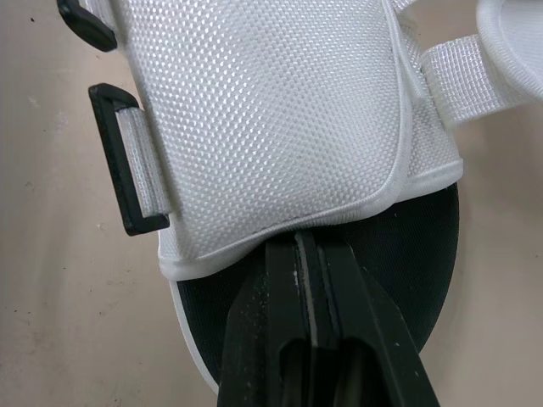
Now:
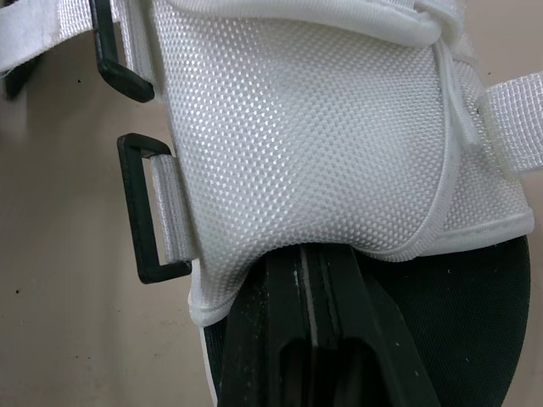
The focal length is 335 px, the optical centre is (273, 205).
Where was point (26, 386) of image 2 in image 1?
out of view
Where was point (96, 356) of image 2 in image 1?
[37, 311]
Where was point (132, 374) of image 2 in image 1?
[75, 330]
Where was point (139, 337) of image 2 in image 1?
[85, 294]
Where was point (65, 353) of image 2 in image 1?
[2, 306]
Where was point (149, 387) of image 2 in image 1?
[92, 344]
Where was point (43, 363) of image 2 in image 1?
out of view
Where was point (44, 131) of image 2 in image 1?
out of view
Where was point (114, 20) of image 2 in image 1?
out of view
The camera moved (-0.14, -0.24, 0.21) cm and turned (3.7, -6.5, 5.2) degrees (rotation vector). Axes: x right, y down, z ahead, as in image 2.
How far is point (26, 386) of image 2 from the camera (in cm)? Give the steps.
Match in image 1: out of view, so can't triangulate
Depth ≈ 9.8 cm
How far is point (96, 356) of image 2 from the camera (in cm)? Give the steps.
Match in image 1: (37, 311)
Lens distortion: small
Corrected for the turn = (37, 311) rotated by (-3.7, 6.5, -5.2) degrees = (96, 346)
Disparity in y = 346 - 356 = -10 px
Pixels from centre = 346 - 205 = 141 px
Depth = (focal length * move down - pixels from centre * move ahead) / disparity = (335 * (-0.24) - 141 * 0.21) / (-10) = (-80.4 - 29.61) / (-10) = -110.01 / (-10) = 11.0 cm
